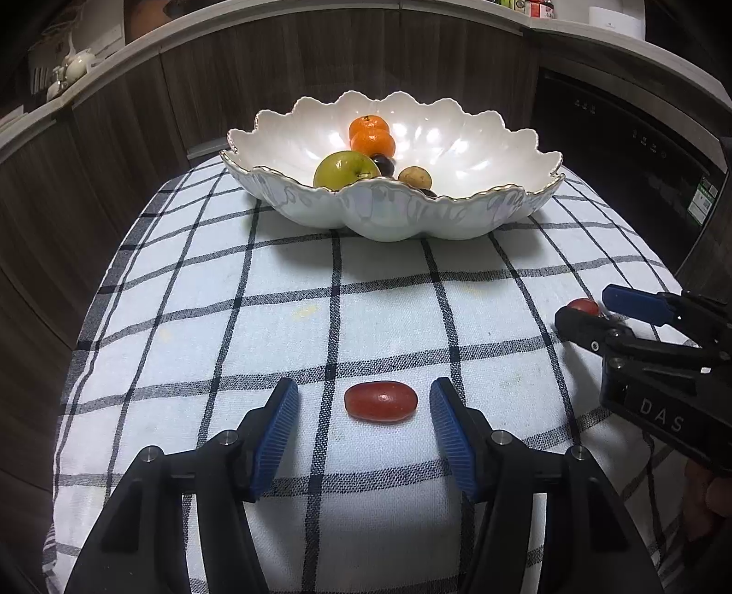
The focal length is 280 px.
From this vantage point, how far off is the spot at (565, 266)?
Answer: Approximately 18 cm
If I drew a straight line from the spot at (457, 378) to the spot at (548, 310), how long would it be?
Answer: Approximately 8 cm
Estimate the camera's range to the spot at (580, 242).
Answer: Approximately 20 cm
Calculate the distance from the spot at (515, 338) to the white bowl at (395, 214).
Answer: Approximately 9 cm
